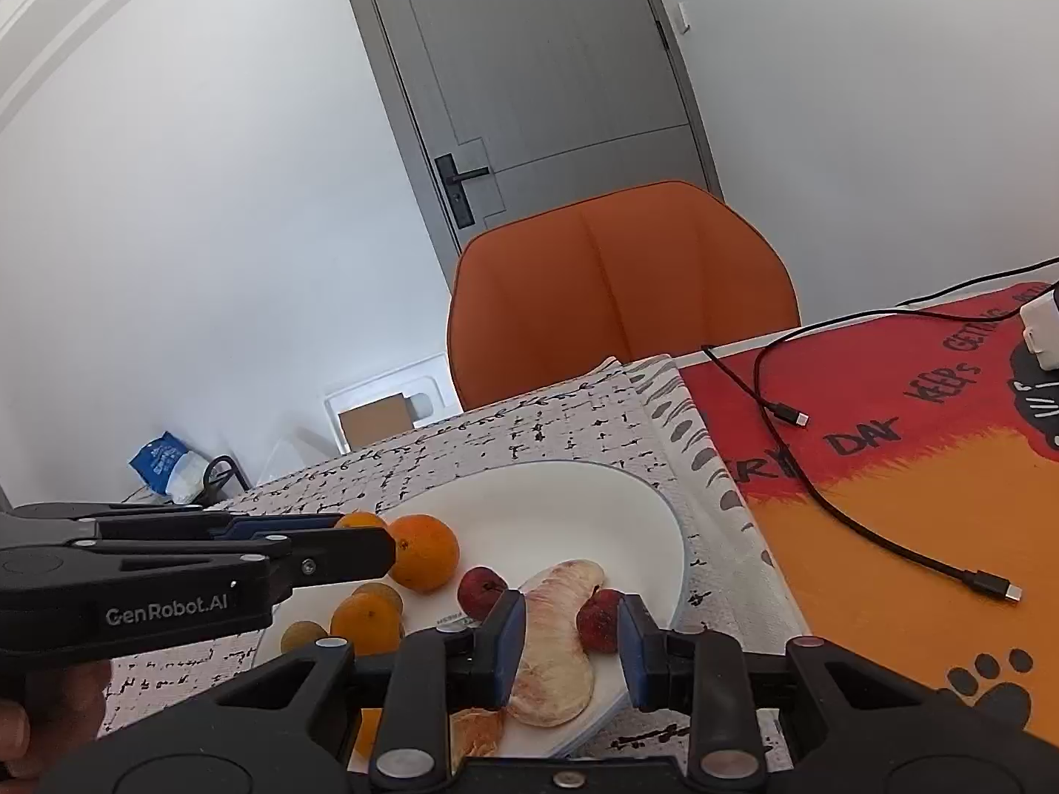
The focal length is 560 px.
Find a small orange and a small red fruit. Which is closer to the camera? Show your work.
Small orange: at (427, 546), depth ≈ 27.4 cm
Small red fruit: at (600, 613), depth ≈ 20.9 cm
Compare the depths: 20.9 < 27.4
Closer to the camera: small red fruit
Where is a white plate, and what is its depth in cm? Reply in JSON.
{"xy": [518, 519], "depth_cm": 29.6}
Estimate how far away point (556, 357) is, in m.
0.735
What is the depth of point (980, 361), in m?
0.338
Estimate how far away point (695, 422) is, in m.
0.342
